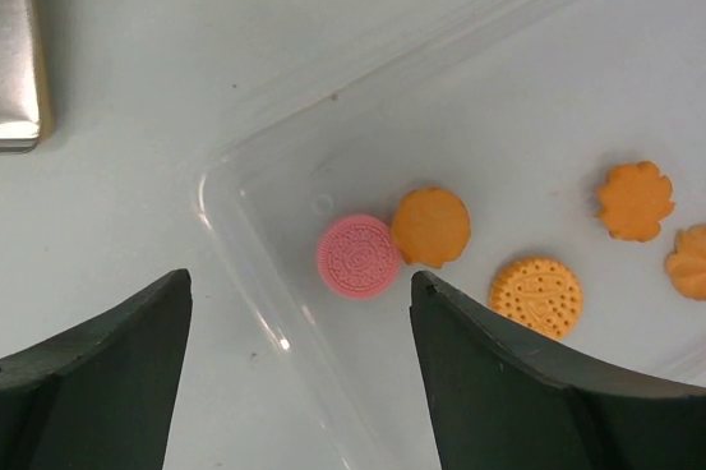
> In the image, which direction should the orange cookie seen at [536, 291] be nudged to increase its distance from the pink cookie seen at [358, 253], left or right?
right
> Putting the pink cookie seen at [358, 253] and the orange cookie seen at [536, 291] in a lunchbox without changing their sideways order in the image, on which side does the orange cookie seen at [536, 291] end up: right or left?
right
